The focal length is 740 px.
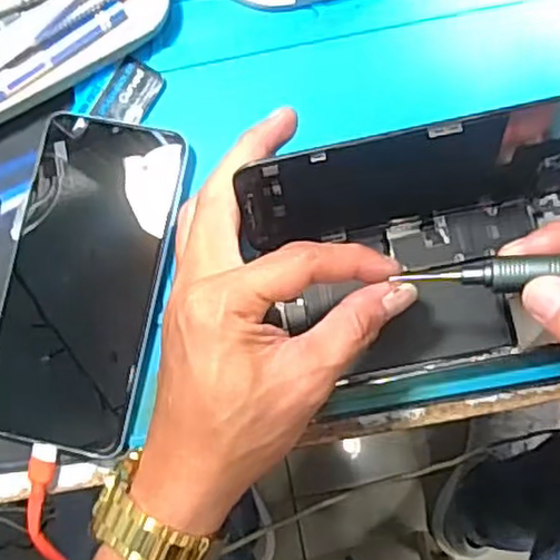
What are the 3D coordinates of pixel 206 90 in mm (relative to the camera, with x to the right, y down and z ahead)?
(-40, -99, 388)

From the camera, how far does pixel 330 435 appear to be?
36.2 centimetres

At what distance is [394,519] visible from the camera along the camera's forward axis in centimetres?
103.9

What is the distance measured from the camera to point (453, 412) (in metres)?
0.363

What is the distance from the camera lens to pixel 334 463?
1.063 meters

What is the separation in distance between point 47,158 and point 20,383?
277 mm

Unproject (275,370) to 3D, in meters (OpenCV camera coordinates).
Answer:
(-0.003, 0.036, 0.295)

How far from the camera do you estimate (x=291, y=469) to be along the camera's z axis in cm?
104.8

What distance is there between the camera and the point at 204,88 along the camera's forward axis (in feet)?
1.273

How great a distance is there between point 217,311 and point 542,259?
0.430 feet

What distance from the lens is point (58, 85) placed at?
38.2cm

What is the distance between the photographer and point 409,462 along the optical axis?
3.484 ft

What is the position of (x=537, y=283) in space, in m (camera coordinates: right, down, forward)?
(0.100, 0.002, 0.294)

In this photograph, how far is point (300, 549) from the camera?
3.399 ft
